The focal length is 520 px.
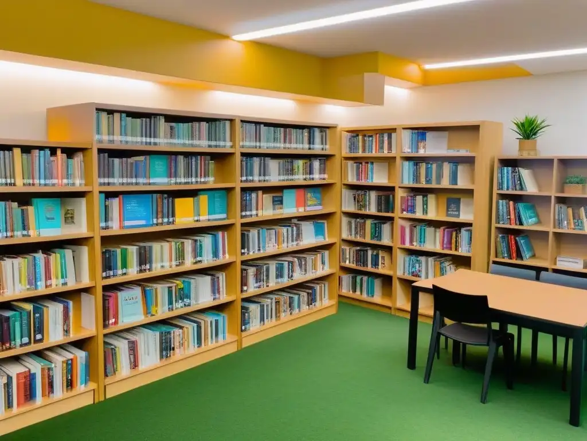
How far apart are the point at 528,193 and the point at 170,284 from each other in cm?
384

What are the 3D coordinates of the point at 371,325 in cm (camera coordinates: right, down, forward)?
(88, 118, 593)

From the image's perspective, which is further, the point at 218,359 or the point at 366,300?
the point at 366,300

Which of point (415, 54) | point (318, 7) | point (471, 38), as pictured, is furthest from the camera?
point (415, 54)

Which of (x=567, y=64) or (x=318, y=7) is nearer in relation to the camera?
(x=318, y=7)

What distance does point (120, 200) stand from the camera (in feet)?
13.6

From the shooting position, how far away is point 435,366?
15.6 ft

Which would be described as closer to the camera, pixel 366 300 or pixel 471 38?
pixel 471 38

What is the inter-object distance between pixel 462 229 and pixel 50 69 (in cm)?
437

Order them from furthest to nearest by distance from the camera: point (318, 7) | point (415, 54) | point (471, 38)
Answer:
point (415, 54) → point (471, 38) → point (318, 7)

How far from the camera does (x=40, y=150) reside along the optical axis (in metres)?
3.85

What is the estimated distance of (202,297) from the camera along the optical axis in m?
4.89

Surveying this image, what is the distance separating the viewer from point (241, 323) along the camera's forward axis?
5176 mm

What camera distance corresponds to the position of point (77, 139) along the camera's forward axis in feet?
13.1

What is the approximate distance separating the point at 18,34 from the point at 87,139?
82 centimetres

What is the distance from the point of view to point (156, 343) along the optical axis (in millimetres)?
4473

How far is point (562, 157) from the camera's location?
5.46 metres

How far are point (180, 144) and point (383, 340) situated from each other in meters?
2.84

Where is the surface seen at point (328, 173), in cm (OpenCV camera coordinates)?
(41, -55, 616)

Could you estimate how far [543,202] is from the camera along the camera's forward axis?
5.97 metres

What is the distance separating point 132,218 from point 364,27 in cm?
258

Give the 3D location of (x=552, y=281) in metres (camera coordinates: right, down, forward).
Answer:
(2.40, 0.57, 4.86)

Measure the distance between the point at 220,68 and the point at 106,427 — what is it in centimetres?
319
